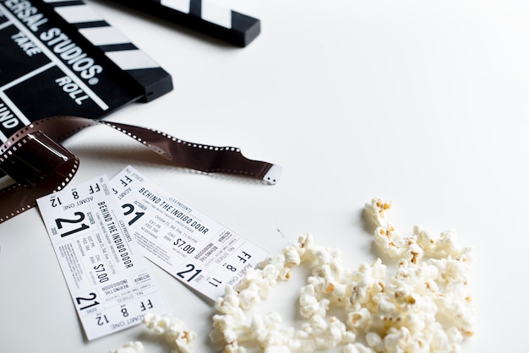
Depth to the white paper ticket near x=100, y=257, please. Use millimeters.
It's 695 mm away.

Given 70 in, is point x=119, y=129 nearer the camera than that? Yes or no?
yes

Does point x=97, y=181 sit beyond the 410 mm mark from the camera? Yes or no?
yes

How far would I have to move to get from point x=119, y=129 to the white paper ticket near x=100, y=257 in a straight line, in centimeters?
I get 12.0 cm.

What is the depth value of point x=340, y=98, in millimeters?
809 mm from the camera.

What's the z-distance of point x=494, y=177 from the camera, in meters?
Estimated at 0.737 m.

